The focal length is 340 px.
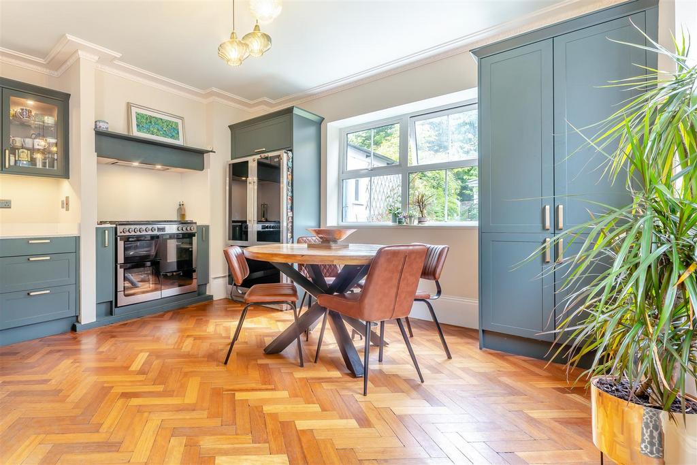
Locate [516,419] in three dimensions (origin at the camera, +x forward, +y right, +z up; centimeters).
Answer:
(169, 83, -92)

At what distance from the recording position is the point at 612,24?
7.07ft

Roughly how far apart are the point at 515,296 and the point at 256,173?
3173mm

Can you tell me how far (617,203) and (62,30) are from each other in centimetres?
452

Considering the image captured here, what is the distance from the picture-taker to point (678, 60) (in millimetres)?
1195

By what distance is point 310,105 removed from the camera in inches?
178

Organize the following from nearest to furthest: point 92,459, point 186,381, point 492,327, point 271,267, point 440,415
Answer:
1. point 92,459
2. point 440,415
3. point 186,381
4. point 492,327
5. point 271,267

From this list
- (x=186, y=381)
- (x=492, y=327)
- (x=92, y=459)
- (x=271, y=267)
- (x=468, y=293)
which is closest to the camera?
(x=92, y=459)

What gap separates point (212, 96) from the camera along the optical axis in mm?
4453

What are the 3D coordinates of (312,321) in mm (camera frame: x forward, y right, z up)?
(2598, -270, -673)

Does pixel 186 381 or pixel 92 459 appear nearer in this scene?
pixel 92 459

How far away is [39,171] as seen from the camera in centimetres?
321

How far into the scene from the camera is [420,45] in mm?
3271

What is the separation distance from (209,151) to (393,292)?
11.1 ft

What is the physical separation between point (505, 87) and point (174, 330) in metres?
3.44

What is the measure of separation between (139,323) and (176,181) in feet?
6.44

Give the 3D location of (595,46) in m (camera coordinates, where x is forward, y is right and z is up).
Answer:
(2.21, 1.59, 1.19)

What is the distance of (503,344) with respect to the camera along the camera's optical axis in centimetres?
264

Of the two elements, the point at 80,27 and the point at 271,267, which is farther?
the point at 271,267

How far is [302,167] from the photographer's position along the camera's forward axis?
4152 millimetres

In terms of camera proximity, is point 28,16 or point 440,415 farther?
point 28,16

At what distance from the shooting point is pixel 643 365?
999 mm

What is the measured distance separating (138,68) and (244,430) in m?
3.89
